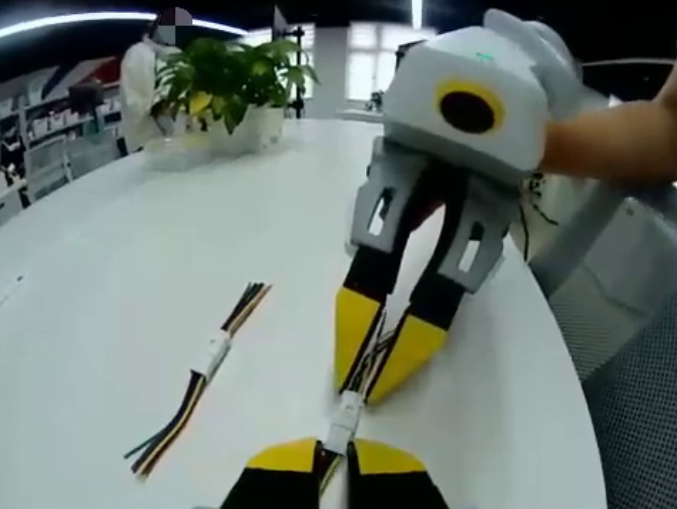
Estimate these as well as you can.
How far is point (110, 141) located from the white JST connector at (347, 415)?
295.3 cm
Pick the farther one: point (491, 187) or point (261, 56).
point (261, 56)
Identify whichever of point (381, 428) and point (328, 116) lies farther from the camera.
point (328, 116)
